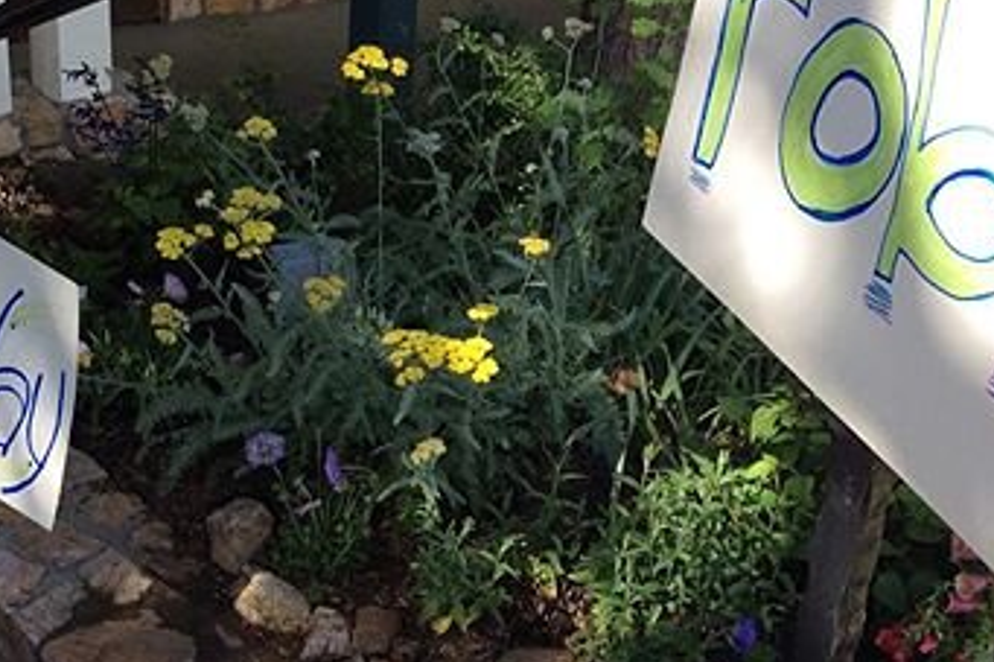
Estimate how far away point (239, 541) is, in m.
2.79
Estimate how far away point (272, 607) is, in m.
2.60
